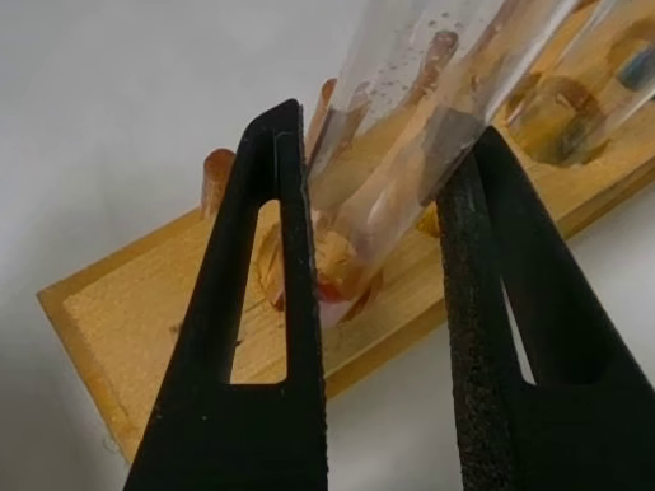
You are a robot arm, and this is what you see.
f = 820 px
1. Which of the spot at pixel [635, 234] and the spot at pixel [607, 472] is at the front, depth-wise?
the spot at pixel [607, 472]
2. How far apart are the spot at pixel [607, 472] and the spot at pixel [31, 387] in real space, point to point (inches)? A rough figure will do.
about 7 in
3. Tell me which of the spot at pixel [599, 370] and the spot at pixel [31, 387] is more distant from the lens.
the spot at pixel [31, 387]
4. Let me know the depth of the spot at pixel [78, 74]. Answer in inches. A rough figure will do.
about 10 in
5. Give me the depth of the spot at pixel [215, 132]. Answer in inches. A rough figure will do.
about 10 in
